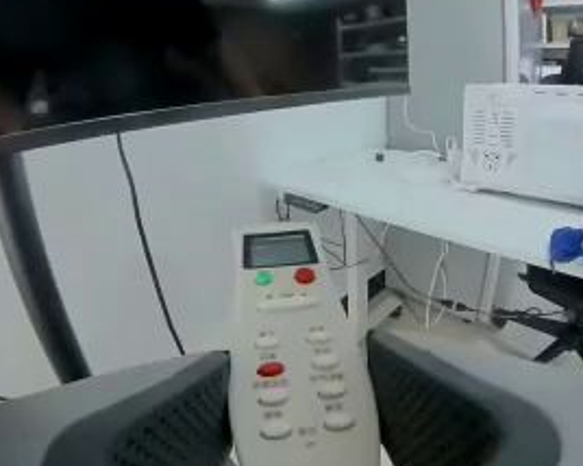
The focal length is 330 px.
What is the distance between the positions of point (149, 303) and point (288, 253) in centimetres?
82.0

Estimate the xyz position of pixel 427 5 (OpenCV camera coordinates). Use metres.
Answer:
(0.520, -0.841, 0.992)

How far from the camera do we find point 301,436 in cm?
9.5

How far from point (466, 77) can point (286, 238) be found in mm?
1205

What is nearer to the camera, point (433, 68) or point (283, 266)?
point (283, 266)

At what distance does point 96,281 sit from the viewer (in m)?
0.737

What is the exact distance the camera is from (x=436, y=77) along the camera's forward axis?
108.6cm

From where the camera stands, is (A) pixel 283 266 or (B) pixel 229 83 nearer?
(A) pixel 283 266

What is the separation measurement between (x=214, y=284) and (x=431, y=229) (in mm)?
632

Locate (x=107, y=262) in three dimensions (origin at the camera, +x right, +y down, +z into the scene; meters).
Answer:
(-0.443, 0.081, 0.742)

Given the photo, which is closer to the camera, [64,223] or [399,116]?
[64,223]

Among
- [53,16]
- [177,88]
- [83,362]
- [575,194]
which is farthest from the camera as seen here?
[575,194]

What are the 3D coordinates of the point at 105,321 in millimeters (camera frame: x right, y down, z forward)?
(-472, 237, 780)

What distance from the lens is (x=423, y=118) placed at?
118.0 cm

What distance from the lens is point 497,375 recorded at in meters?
0.073

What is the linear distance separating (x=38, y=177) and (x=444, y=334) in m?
1.564

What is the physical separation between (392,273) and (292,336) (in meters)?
1.540

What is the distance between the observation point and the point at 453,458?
2.84 inches

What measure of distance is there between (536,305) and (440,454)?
1.534 metres

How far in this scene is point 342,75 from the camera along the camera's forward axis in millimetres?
366

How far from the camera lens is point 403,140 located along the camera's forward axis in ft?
4.181

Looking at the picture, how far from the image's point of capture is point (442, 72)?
106.2cm

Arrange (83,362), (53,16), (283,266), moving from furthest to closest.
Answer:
(83,362) → (53,16) → (283,266)
